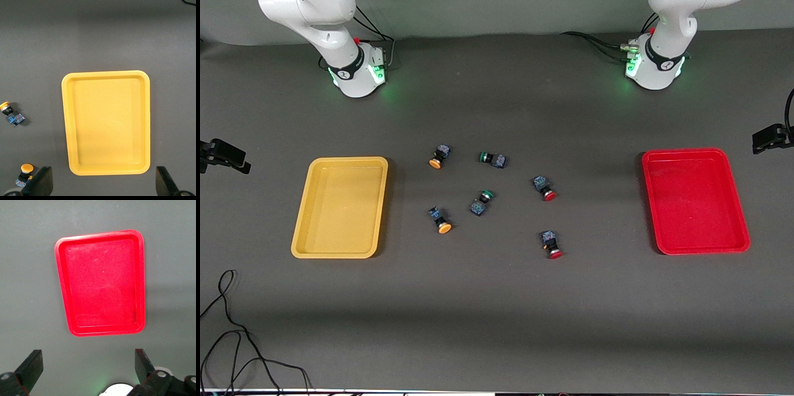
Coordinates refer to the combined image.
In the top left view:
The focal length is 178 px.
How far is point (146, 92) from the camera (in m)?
0.53
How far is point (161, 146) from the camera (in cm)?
59.0
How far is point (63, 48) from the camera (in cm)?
54.2
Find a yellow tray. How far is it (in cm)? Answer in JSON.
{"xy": [106, 122], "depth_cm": 57.9}
